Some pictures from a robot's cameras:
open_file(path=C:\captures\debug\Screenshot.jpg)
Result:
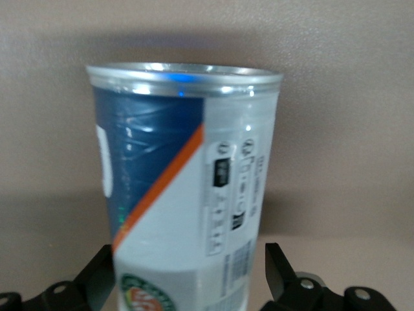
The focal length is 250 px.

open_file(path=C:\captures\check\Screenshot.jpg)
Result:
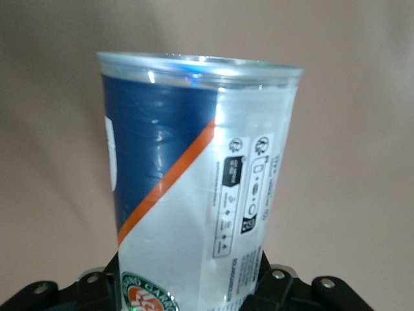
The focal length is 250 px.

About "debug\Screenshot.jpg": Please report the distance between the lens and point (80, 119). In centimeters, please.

15.2

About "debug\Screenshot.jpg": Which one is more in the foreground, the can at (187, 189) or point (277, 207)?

can at (187, 189)

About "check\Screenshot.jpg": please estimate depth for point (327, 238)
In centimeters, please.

35.9

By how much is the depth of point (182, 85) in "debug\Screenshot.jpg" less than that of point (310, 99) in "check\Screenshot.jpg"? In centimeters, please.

22.0

